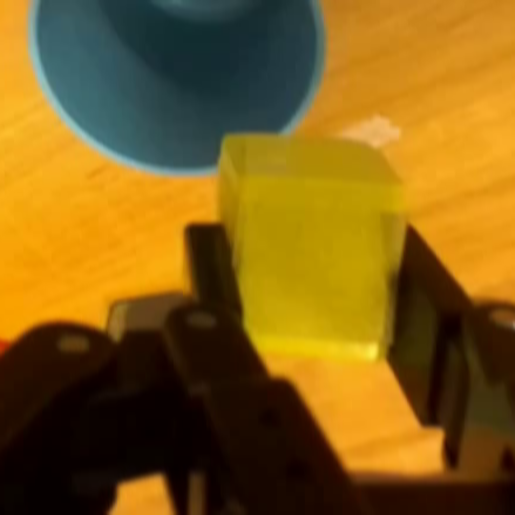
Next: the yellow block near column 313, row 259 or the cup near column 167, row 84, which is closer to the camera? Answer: yellow block
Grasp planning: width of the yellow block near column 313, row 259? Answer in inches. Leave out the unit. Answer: 1.2
